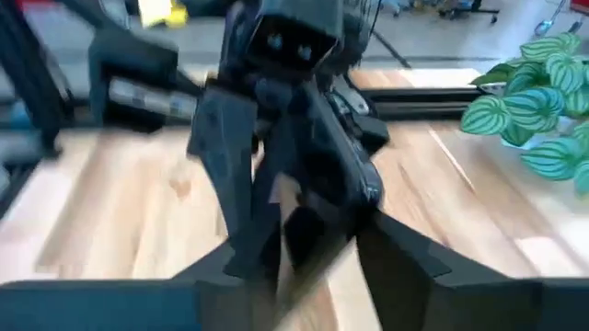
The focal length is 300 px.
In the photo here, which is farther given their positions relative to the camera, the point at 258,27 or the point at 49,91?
the point at 49,91

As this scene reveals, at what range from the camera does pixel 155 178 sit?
361mm

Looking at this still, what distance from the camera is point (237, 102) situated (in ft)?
0.54

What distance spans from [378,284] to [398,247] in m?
0.02

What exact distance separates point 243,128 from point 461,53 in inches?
115.46

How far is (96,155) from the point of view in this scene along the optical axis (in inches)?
14.99

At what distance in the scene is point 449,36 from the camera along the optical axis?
284.1 cm

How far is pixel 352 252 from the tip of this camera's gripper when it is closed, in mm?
215

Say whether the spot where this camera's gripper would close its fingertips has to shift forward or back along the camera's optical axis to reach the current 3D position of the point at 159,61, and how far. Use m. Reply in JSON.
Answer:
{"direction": "forward", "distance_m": 0.065}

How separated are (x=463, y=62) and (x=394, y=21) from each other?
95.7 centimetres

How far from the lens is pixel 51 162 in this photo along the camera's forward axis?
0.37 metres

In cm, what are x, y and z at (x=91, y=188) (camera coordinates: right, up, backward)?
(-23.3, -2.5, -34.2)

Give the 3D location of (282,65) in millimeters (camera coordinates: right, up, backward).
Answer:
(-6, 59, -175)

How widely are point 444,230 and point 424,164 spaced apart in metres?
0.11

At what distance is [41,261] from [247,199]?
256 millimetres

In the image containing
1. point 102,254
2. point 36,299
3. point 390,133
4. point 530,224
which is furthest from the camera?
point 390,133

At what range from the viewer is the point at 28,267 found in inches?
10.60

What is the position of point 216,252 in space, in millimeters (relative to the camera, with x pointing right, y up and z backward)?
(-17, -19, -67)

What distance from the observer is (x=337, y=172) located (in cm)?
10.6

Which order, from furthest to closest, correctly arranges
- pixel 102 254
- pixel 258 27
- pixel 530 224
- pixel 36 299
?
pixel 530 224, pixel 102 254, pixel 258 27, pixel 36 299

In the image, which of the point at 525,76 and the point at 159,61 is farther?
the point at 525,76

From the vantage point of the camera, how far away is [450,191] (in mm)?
383

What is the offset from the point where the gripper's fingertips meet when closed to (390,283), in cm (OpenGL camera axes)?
(1.5, -1.2, 3.1)

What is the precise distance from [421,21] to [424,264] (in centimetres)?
366.6

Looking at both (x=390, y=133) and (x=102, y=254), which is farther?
(x=390, y=133)

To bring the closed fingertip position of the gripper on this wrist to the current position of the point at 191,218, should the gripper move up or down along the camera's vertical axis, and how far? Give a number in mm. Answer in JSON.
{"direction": "down", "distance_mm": 38}

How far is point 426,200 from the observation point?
36.9 centimetres
